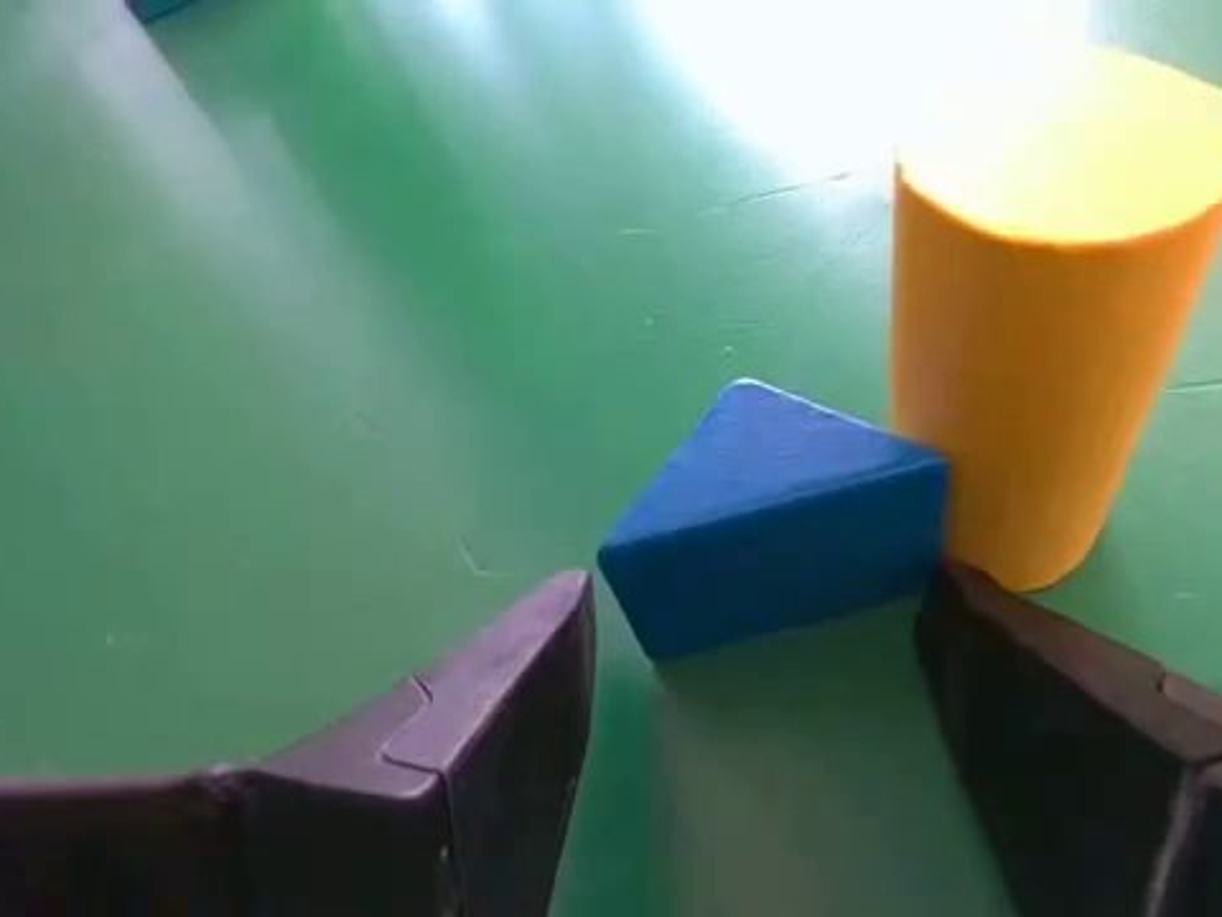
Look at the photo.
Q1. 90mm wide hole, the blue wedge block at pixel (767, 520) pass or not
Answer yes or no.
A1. Yes

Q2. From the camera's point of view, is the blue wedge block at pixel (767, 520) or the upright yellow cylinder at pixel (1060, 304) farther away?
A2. The blue wedge block

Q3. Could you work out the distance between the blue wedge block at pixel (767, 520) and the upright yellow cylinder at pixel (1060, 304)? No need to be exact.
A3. 40mm

